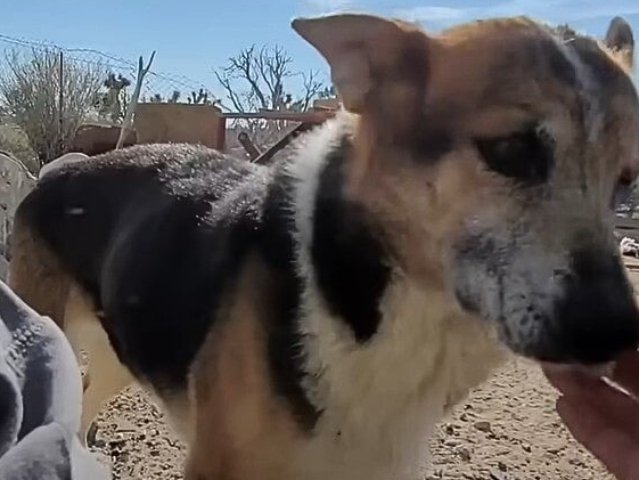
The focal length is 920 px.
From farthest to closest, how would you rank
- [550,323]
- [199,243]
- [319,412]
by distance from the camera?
[199,243], [319,412], [550,323]

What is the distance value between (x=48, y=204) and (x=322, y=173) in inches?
58.9

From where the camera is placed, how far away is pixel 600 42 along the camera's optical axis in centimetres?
215

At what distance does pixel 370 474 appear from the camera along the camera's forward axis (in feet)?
7.01

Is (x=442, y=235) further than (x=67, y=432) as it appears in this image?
Yes

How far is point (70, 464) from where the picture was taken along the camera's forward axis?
2.54 ft

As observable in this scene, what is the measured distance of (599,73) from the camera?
188cm

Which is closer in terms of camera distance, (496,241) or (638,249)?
(496,241)

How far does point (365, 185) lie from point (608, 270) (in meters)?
0.62

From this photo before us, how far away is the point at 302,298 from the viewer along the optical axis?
2.15 metres

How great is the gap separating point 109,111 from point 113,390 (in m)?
8.08

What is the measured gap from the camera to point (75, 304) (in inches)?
128

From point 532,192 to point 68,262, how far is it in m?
1.98

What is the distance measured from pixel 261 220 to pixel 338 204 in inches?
10.7

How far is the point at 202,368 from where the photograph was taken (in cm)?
232

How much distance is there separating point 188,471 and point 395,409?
0.53m

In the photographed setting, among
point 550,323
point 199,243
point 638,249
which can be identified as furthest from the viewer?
point 638,249

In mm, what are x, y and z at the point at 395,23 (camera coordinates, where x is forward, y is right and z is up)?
(2097, 176, 498)

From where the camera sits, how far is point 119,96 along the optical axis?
11112mm

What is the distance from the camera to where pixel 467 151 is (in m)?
1.85

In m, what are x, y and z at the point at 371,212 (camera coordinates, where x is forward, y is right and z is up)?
(2.03, 0.12, 0.06)

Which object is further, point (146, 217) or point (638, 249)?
point (638, 249)

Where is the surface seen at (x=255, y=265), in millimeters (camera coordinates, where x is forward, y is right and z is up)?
(2261, -154, -61)
